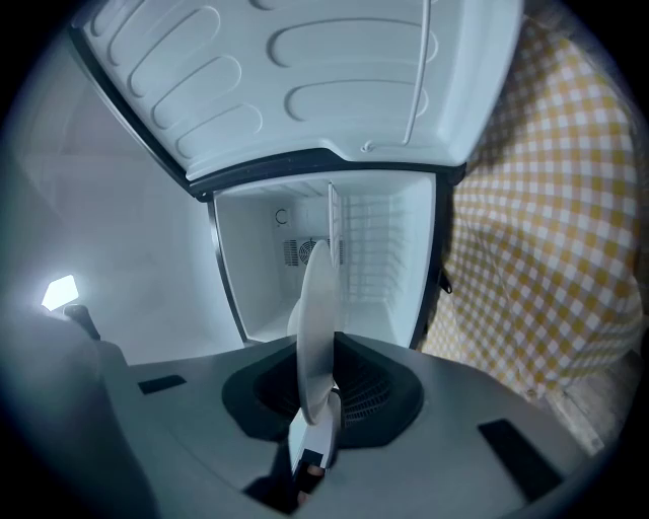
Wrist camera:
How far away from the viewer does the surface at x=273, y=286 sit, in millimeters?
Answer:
It's 503 millimeters away.
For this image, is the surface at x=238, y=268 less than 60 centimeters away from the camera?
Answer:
yes
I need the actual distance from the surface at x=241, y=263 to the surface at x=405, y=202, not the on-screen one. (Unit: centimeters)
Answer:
Around 42 centimeters.
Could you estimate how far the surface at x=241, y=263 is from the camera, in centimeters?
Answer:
Depth: 36 centimeters.
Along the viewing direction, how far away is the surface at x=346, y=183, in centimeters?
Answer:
Depth: 27 centimeters.
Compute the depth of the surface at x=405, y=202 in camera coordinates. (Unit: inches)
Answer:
About 13 inches from the camera.
